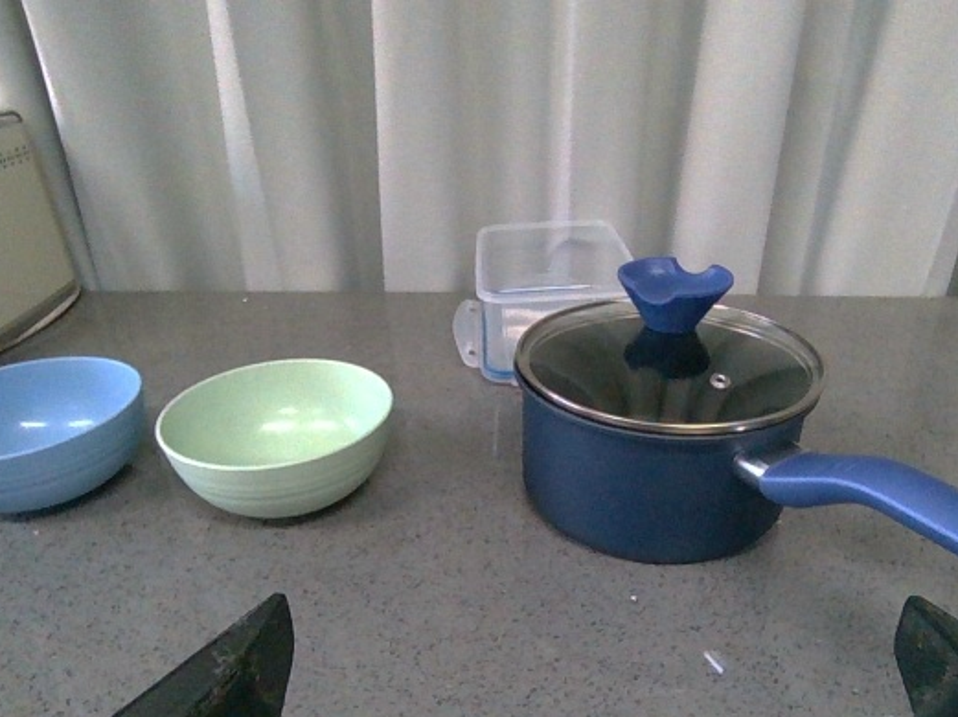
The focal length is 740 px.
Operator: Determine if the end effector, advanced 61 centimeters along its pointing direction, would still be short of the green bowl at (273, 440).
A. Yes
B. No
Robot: B
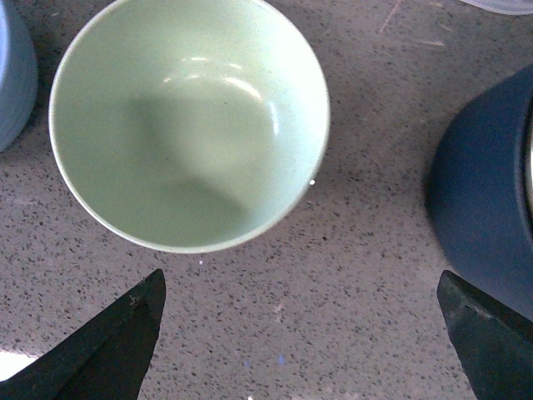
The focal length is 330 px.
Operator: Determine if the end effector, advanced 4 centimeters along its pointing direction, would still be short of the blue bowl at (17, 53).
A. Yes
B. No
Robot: A
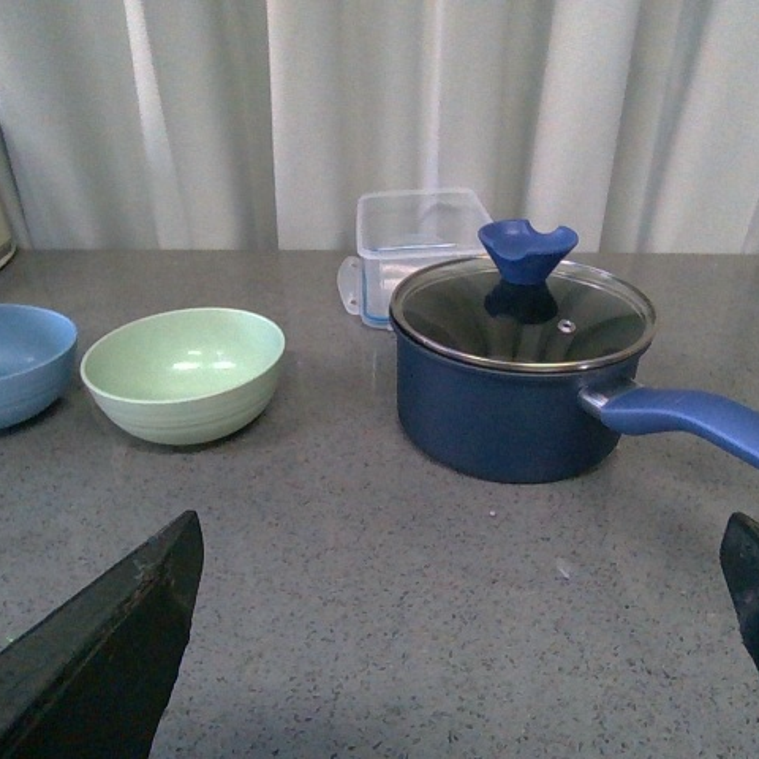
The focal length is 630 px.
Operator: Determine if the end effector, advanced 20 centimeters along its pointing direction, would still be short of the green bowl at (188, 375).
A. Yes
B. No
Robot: A
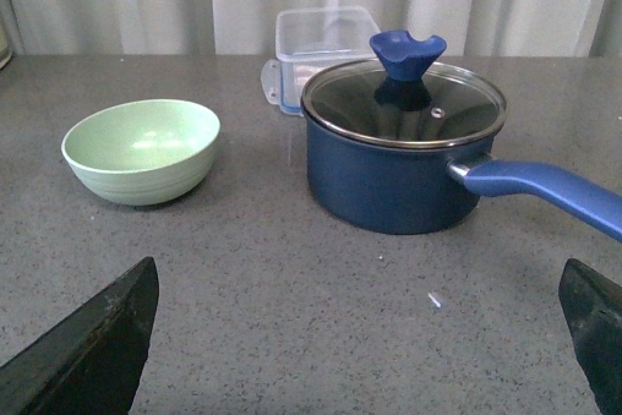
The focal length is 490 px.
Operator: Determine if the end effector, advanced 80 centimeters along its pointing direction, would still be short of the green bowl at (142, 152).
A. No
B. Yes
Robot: A
